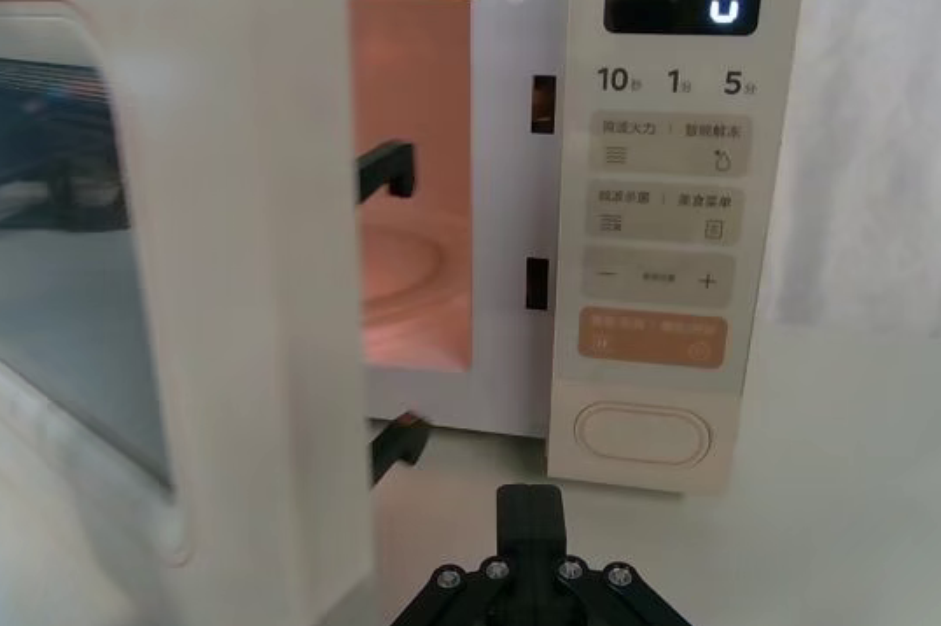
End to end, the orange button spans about 2 in.
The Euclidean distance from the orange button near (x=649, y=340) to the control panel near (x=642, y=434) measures 2 in.
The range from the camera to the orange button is 11 in.
